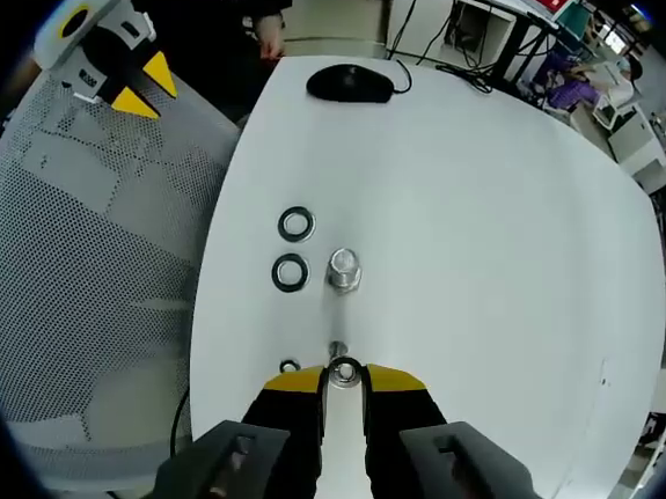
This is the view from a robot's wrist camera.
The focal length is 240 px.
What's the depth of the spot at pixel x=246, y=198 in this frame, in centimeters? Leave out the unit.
24.1

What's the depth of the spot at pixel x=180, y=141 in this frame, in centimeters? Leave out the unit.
20.5

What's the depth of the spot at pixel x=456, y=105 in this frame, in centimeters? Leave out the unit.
27.4

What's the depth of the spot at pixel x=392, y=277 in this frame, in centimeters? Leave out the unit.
21.5

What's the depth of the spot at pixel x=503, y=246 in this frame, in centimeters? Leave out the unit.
21.9

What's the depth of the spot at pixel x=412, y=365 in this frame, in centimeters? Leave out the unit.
19.3

